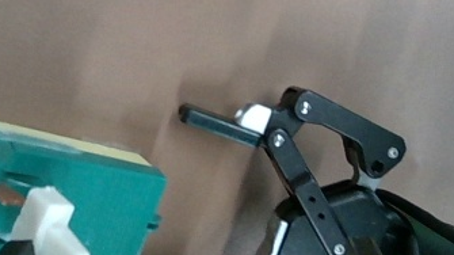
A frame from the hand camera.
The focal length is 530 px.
- In this picture, the white lever is left of the gripper or right?
- My answer: left.
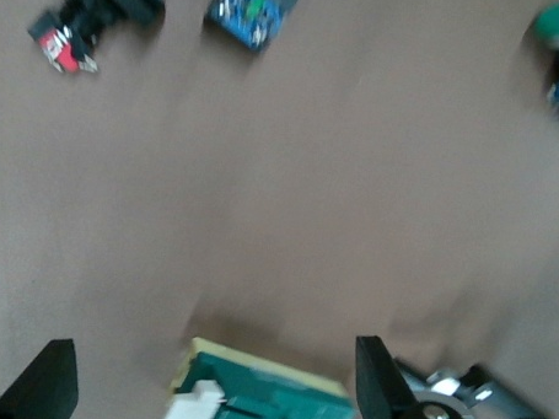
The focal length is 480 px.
- In this picture, the load switch seen at (x=263, y=417) is left of the gripper or right?
- My answer: right.
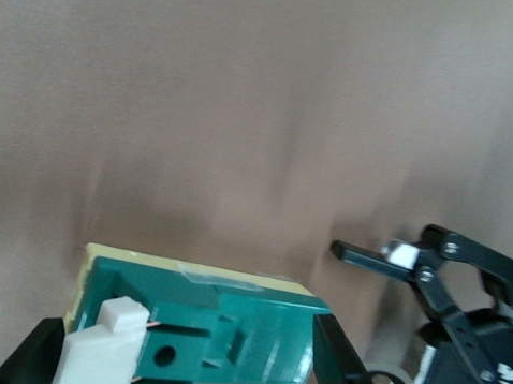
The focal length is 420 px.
- In this picture, the load switch seen at (x=226, y=337) is left of the gripper or right?
- My answer: right.
